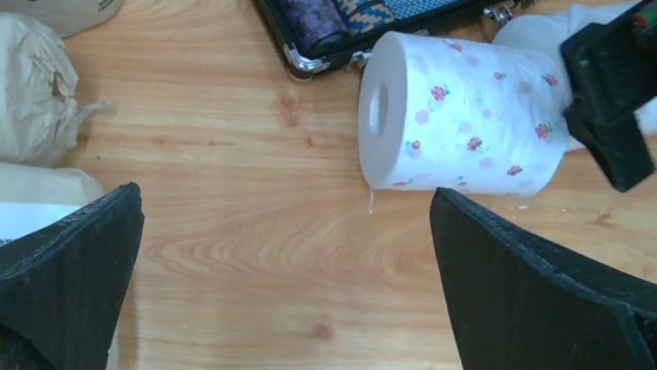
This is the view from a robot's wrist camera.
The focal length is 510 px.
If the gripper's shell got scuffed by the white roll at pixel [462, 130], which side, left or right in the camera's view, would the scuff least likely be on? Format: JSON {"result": "left"}
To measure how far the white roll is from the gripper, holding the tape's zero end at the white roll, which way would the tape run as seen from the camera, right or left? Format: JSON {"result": "left"}
